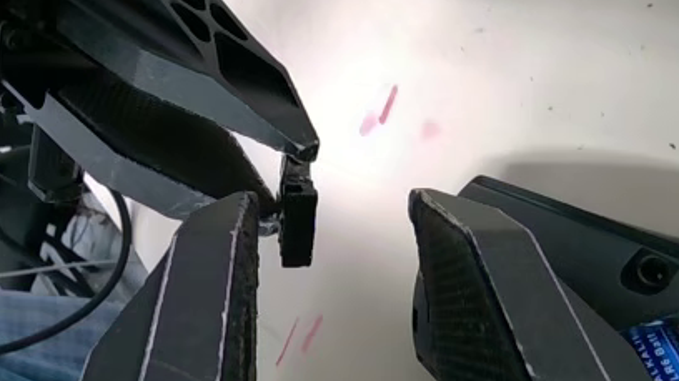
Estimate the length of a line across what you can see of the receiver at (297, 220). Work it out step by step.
Physical size ≈ 1.7 cm
Opposite edges: (297, 162), (297, 267)
Apparent size = 267 − 162 = 105 px
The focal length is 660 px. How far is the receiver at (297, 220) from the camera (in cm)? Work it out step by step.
Distance = focal length × physical size / apparent size = 660 × 1.7 / 105 = 10.7 cm
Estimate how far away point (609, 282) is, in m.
0.138
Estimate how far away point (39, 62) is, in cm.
13.2
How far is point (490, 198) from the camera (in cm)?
17.4
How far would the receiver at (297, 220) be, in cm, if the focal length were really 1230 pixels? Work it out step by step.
Distance = focal length × physical size / apparent size = 1230 × 1.7 / 105 = 19.9 cm
